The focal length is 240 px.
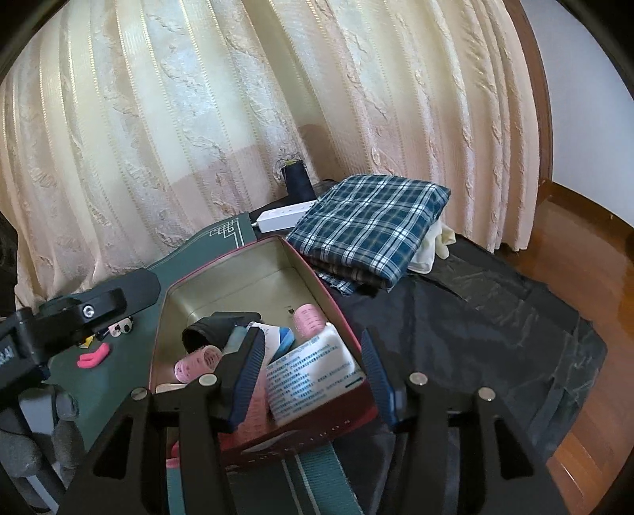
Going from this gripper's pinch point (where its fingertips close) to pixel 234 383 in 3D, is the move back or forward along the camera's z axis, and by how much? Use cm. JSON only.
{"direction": "back", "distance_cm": 5.5}

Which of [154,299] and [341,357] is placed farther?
[341,357]

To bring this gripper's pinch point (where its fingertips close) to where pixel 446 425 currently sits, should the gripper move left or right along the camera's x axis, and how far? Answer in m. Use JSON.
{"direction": "right", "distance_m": 0.037}

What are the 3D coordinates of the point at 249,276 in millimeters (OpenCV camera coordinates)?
(-89, 8, 339)

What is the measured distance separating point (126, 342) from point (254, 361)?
390mm

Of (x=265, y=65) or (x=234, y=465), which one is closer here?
(x=234, y=465)

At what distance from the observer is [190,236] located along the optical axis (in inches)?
22.36

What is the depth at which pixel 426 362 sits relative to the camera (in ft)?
0.59

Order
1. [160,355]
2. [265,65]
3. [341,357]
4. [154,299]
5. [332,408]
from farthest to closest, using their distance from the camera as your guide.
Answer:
1. [265,65]
2. [160,355]
3. [341,357]
4. [332,408]
5. [154,299]

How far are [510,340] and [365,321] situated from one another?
149mm

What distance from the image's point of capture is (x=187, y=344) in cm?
22.2

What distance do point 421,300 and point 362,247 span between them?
0.08m

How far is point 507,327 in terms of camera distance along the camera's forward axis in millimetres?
169

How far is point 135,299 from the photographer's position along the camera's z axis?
9.0 centimetres

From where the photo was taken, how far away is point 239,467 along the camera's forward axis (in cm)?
13.2

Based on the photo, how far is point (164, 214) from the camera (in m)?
0.49

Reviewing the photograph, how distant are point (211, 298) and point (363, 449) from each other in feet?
0.92

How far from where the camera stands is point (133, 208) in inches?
17.09

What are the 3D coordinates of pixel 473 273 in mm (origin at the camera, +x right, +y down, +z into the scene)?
(183, 4, 232)

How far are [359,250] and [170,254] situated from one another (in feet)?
1.69

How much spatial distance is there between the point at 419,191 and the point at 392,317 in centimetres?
14.7

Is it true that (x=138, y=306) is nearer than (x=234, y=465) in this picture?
Yes

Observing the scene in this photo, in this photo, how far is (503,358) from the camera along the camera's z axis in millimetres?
149

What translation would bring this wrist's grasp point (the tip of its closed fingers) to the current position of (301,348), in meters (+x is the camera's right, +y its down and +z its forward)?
(-0.008, 0.020, 0.041)

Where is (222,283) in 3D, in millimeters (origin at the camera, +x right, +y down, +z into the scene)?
(-126, 18, 329)

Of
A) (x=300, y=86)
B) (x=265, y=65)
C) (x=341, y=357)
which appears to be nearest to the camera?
(x=341, y=357)

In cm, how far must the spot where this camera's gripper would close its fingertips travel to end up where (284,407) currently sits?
6.6
